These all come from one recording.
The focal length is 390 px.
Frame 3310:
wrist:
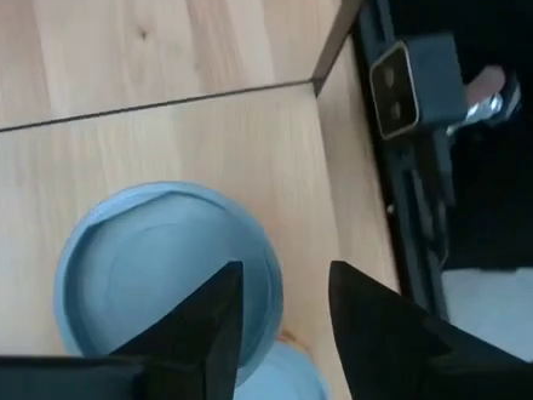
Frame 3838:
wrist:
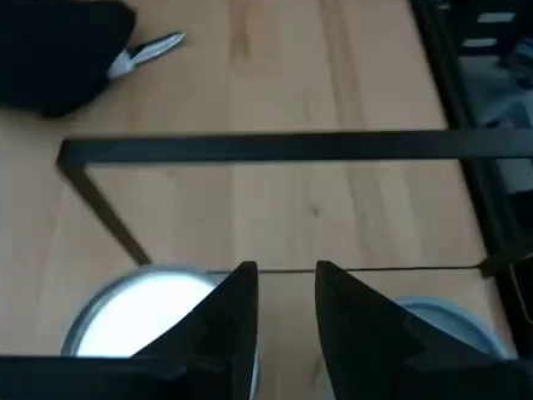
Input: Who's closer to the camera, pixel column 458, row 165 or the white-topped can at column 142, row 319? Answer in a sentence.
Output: The nearer to the camera, of pixel column 458, row 165 and the white-topped can at column 142, row 319, is the white-topped can at column 142, row 319.
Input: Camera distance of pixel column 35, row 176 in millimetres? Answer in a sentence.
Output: The z-distance from the camera to pixel column 35, row 176 is 319 mm.
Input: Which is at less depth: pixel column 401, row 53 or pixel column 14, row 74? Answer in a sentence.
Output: Checking pixel column 401, row 53 against pixel column 14, row 74, the one with less depth is pixel column 14, row 74.
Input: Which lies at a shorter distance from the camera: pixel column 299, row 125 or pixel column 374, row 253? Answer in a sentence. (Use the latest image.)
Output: Of pixel column 299, row 125 and pixel column 374, row 253, the camera is closer to pixel column 374, row 253.
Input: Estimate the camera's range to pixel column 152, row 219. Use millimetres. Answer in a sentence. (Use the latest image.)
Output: Seen from the camera, pixel column 152, row 219 lies at a depth of 304 mm.
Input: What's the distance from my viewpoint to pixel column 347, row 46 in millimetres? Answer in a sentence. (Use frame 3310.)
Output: From where the picture was taken, pixel column 347, row 46 is about 252 mm away.
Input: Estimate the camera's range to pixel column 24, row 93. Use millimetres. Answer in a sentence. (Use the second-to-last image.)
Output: Pixel column 24, row 93 sits 236 mm from the camera.
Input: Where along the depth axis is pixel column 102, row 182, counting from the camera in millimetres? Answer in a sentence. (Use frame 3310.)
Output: From the look of it, pixel column 102, row 182 is 191 mm from the camera.
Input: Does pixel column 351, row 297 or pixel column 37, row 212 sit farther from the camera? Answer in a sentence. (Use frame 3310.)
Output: Of the two, pixel column 351, row 297 and pixel column 37, row 212, the farther is pixel column 37, row 212.
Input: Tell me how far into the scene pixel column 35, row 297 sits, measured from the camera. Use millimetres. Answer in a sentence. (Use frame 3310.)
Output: The image puts pixel column 35, row 297 at a depth of 187 mm.
